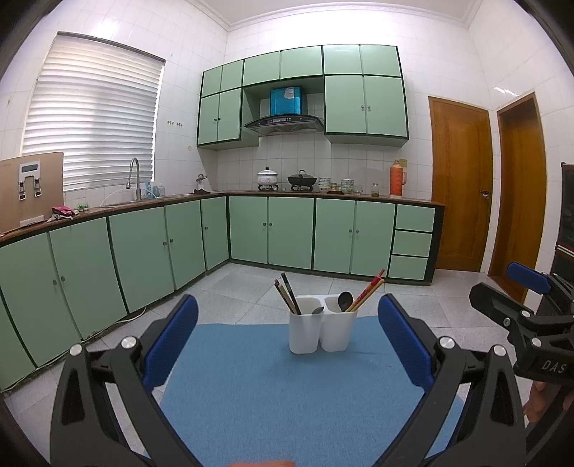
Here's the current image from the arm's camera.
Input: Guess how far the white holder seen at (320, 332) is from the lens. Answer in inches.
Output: 18.2 in
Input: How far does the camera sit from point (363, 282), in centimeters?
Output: 198.0 cm
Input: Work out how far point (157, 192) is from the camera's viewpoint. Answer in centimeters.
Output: 190.5 cm
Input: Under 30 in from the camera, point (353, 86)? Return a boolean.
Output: False
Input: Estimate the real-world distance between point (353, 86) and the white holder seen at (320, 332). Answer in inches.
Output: 83.4 in
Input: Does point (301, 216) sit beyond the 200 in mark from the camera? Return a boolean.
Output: False
